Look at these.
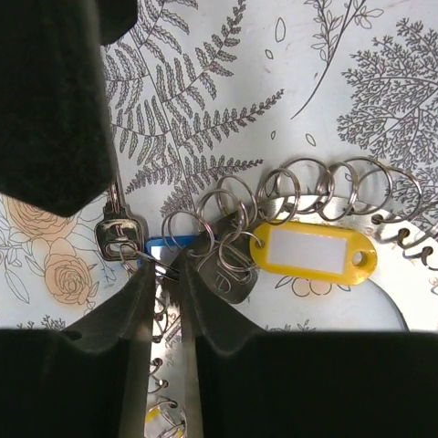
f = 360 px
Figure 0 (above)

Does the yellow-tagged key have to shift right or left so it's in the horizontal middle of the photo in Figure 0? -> left
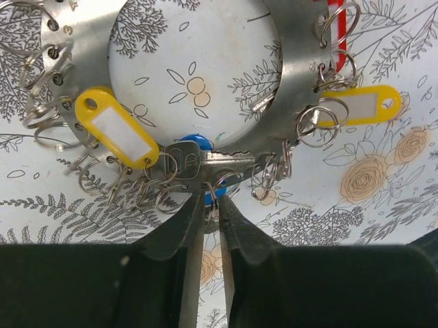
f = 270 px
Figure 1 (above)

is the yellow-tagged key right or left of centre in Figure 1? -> left
